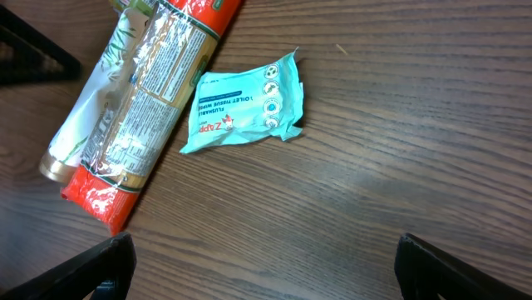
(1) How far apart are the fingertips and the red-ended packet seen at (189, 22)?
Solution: I'd put it at 9.1 inches.
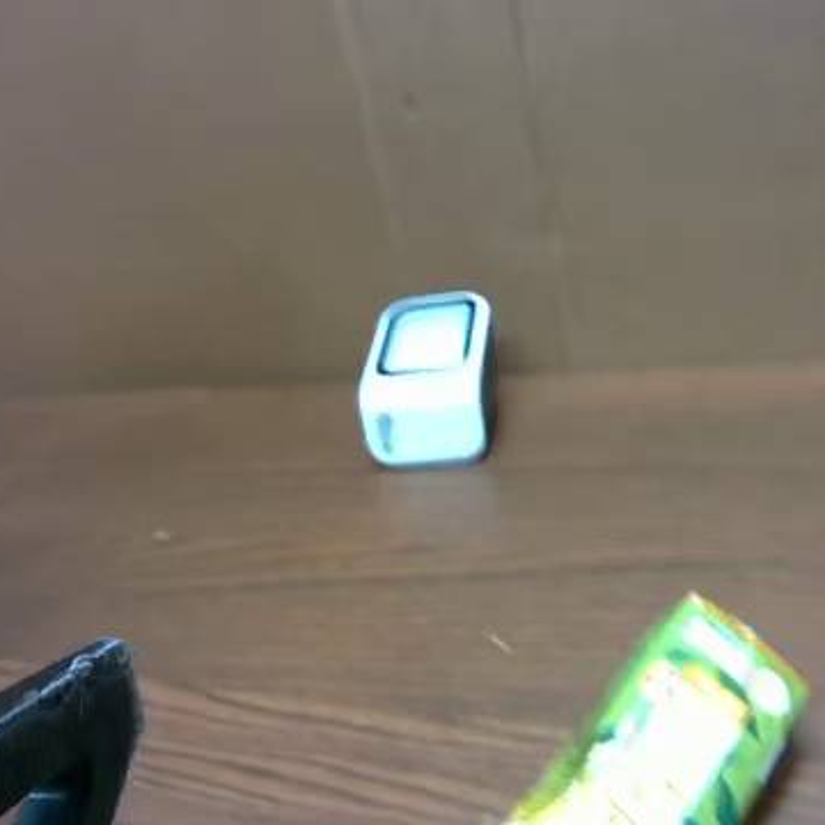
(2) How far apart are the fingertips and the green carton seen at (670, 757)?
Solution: I'd put it at 7.0 inches.
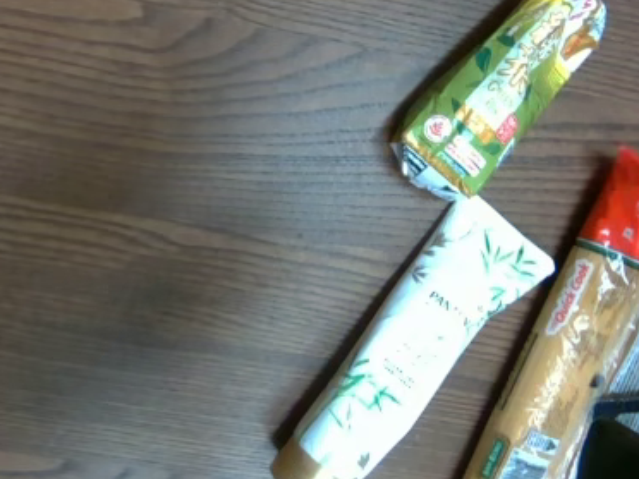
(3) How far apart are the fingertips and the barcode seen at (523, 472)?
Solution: I'd put it at 12.1 inches.
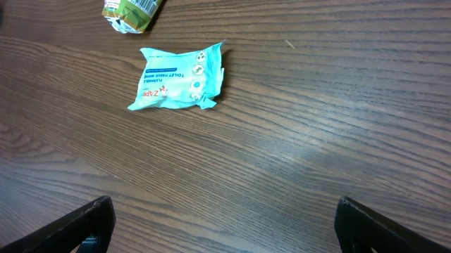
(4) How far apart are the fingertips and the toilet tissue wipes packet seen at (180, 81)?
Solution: I'd put it at 7.3 inches.
